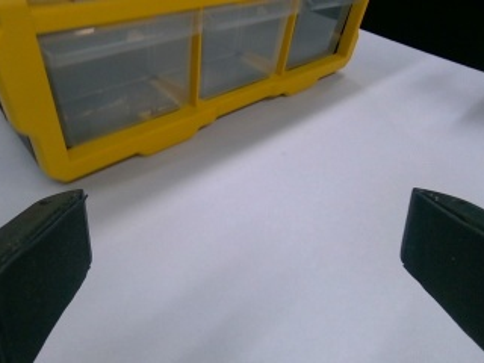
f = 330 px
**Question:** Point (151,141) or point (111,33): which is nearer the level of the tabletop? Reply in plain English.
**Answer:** Point (151,141) is lower.

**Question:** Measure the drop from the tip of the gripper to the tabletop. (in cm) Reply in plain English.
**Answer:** I'd estimate 9.4 centimetres.

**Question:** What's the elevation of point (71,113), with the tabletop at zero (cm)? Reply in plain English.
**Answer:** Its height is 5.1 centimetres.

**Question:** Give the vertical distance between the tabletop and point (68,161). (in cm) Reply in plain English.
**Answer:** It's 2.5 centimetres up.

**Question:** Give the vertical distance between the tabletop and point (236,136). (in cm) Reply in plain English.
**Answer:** It's 0.0 centimetres up.

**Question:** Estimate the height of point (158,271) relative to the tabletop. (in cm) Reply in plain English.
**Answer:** It's 0.0 centimetres up.

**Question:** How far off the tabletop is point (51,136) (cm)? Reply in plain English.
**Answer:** It's 4.8 centimetres up.

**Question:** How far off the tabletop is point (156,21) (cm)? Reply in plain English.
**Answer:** Its height is 10.4 centimetres.

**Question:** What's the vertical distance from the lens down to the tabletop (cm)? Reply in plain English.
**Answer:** The camera is at 17.4 centimetres.

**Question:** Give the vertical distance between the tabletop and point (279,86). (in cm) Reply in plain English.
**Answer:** It's 1.9 centimetres up.

